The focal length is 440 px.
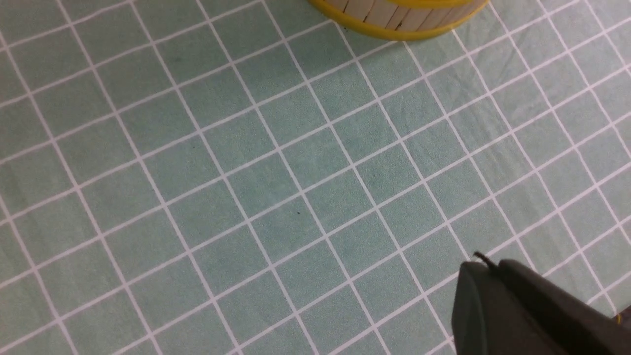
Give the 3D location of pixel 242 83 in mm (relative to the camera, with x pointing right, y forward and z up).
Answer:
(-63, 367, 82)

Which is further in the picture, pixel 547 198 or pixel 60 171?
pixel 547 198

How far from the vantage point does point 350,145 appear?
14.95 inches

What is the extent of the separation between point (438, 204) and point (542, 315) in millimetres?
300

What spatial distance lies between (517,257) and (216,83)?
0.969 ft

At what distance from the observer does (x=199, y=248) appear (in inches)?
13.33

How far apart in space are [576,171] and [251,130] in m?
0.30

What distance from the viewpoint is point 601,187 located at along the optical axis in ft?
1.37

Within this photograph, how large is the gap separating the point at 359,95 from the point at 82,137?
224mm

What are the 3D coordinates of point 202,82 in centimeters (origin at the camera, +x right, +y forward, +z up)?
(-9.4, 36.0, 8.2)

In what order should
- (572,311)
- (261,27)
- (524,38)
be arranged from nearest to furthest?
(572,311) → (261,27) → (524,38)

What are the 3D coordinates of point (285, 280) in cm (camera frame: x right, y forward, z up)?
(-2.6, 34.7, -7.6)

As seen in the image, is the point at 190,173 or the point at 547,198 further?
the point at 547,198

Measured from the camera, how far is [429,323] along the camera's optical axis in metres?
0.36

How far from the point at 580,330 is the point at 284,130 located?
0.30m

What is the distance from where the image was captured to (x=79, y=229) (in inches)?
12.78

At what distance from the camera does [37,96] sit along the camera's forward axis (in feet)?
1.10

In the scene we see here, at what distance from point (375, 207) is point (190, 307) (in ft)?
0.54

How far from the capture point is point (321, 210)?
364 millimetres

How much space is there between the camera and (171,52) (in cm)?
36.0

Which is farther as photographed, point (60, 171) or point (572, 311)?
point (60, 171)

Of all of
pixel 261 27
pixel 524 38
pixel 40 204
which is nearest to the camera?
pixel 40 204

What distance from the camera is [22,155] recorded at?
1.068ft
